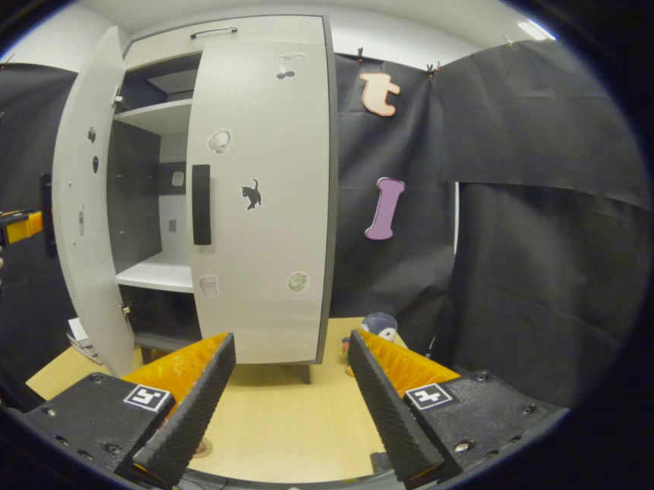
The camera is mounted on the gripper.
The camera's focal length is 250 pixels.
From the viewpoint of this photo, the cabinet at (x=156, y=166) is 608 millimetres away.
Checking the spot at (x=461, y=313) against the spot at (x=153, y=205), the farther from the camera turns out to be the spot at (x=461, y=313).
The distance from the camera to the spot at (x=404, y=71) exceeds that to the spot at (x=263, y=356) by 395 millimetres.
